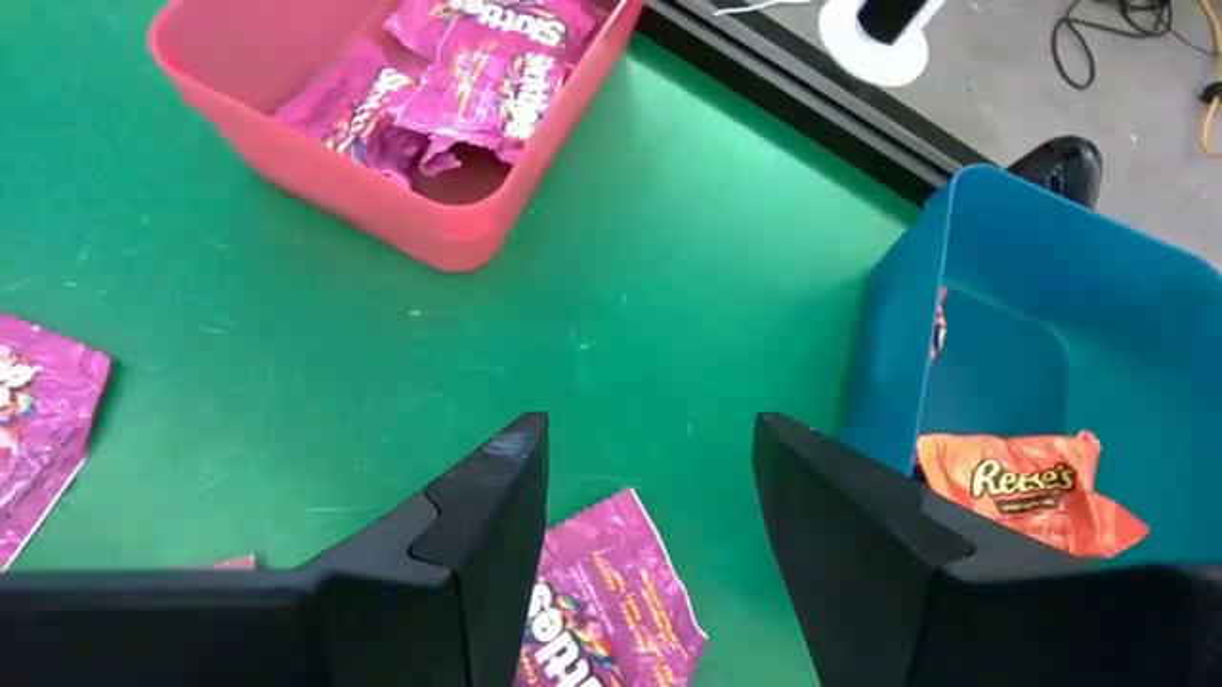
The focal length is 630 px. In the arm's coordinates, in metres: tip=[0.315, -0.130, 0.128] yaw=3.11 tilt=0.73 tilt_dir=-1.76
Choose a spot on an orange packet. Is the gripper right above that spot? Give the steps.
Orange packet: pixel (1011, 476)
Spot straight below the gripper: (590, 517)
Error right in the image: about 0.172 m
Error up in the image: about 0.017 m
Image right, in the arm's axes = (cos(yaw), sin(yaw)) = (cos(3.11), sin(3.11)) = (-1.000, 0.032)
Image up, in the arm's axes = (-sin(yaw), cos(yaw)) = (-0.032, -1.000)
Move = error right * image right + error up * image up = 0.172 * (-1.000, 0.032) + 0.017 * (-0.032, -1.000) = (-0.173, -0.011) m
Goal = tip + move = (0.315, -0.130) + (-0.173, -0.011) = (0.142, -0.141) m
Length of the move = sqrt((-0.173)^2 + (-0.011)^2) = 0.173 m
Lined up (within 0.02 m)? 0.173 >= 0.02, so no
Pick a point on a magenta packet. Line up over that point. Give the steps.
Magenta packet: pixel (594, 602)
Spot straight below the gripper: (590, 517)
Error right in the image: about 0.002 m
Error up in the image: about -0.029 m
Image right, in the arm's axes = (cos(yaw), sin(yaw)) = (cos(3.11), sin(3.11)) = (-1.000, 0.032)
Image up, in the arm's axes = (-sin(yaw), cos(yaw)) = (-0.032, -1.000)
Move = error right * image right + error up * image up = 0.002 * (-1.000, 0.032) + (-0.029) * (-0.032, -1.000) = (-0.001, 0.029) m
Goal = tip + move = (0.315, -0.130) + (-0.001, 0.029) = (0.314, -0.101) m
Length of the move = sqrt((-0.001)^2 + 0.029^2) = 0.029 m
Lined up already (within 0.02 m)? 0.029 >= 0.02, so no
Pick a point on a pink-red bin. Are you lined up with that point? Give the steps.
Pink-red bin: pixel (380, 187)
Spot straight below the gripper: (590, 517)
Error right in the image: about -0.075 m
Error up in the image: about 0.095 m
Image right, in the arm's axes = (cos(yaw), sin(yaw)) = (cos(3.11), sin(3.11)) = (-1.000, 0.032)
Image up, in the arm's axes = (-sin(yaw), cos(yaw)) = (-0.032, -1.000)
Move = error right * image right + error up * image up = -0.075 * (-1.000, 0.032) + 0.095 * (-0.032, -1.000) = (0.072, -0.097) m
Goal = tip + move = (0.315, -0.130) + (0.072, -0.097) = (0.387, -0.227) m
Length of the move = sqrt(0.072^2 + (-0.097)^2) = 0.121 m
Lined up (within 0.02 m)? 0.121 >= 0.02, so no
